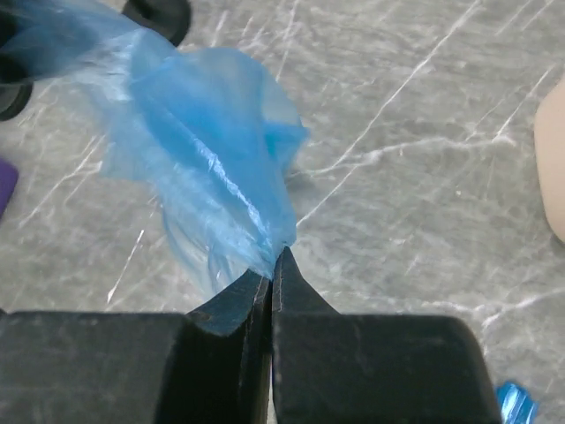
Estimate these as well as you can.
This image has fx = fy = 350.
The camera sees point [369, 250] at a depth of 15.7 inches.
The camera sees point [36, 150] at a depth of 20.9 inches.
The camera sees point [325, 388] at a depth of 1.2 inches.
